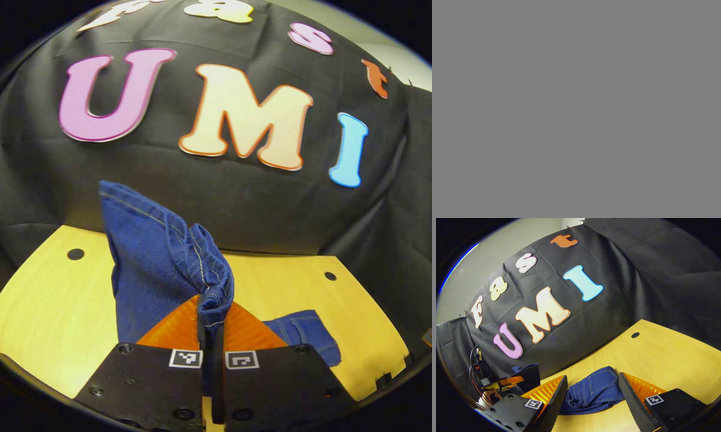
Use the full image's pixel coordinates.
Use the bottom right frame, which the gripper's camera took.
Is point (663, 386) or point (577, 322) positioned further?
point (577, 322)

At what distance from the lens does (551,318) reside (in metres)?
0.72

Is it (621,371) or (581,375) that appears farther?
(581,375)

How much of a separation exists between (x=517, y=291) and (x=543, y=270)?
0.935ft

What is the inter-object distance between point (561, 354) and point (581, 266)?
0.77 m

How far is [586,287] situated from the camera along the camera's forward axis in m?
0.70

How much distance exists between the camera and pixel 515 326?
74.7 centimetres

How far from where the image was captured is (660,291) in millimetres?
627

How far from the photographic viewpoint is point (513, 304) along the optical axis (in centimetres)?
75.9

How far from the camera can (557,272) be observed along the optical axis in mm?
718

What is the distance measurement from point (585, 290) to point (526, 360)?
780mm

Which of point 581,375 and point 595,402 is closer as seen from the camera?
point 595,402

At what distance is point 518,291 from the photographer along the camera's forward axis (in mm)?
757

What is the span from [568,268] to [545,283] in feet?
0.69

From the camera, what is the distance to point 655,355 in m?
0.34

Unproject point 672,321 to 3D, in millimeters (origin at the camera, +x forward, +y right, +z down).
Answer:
(670, 838, -56)

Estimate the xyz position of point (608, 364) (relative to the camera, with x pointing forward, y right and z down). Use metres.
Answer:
(0.520, 0.158, 0.239)

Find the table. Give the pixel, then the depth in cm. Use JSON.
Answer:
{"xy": [676, 358], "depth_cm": 23.7}

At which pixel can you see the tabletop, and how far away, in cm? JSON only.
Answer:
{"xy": [635, 335], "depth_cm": 58.5}
